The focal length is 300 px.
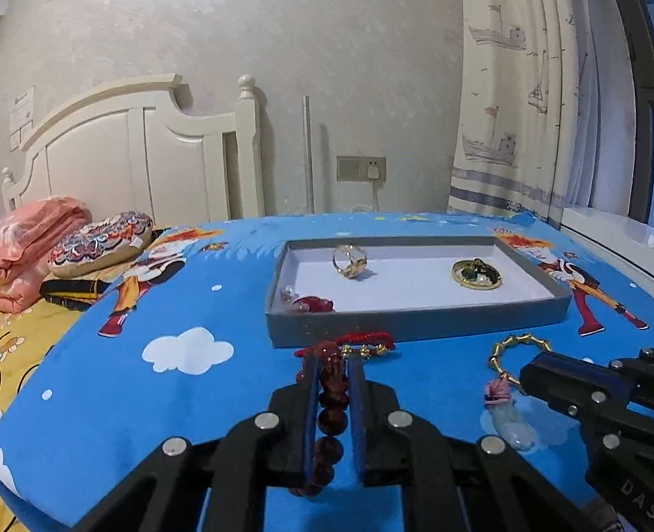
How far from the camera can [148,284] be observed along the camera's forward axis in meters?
0.350

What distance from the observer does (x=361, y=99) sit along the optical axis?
942mm

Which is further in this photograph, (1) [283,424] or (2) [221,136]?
(2) [221,136]

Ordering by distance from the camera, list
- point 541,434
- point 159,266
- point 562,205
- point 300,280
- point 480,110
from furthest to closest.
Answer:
1. point 480,110
2. point 562,205
3. point 159,266
4. point 300,280
5. point 541,434

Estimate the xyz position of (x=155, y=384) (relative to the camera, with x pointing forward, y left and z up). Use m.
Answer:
(0.192, 0.133, -0.088)

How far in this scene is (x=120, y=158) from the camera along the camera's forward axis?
0.938 meters

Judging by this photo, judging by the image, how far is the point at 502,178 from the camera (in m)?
0.723

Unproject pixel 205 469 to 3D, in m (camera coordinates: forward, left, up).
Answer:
(0.061, 0.033, -0.052)

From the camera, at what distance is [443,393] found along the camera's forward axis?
0.181m

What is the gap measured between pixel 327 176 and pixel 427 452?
1.054m

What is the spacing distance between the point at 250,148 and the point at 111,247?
0.544 m

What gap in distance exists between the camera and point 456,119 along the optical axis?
0.963 m

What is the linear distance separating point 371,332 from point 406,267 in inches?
6.20

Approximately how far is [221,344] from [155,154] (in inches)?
40.15

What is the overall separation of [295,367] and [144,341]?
0.151 metres

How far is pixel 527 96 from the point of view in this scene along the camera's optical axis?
1.874 feet

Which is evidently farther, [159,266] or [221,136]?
[221,136]

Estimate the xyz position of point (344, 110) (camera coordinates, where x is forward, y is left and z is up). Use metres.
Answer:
(0.958, -0.058, 0.543)

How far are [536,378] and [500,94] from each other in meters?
0.849

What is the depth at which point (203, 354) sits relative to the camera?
22.7 centimetres

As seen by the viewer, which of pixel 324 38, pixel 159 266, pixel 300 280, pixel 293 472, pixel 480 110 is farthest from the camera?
pixel 324 38

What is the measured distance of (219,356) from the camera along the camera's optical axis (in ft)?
0.739

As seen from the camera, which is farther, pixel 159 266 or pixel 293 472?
pixel 159 266
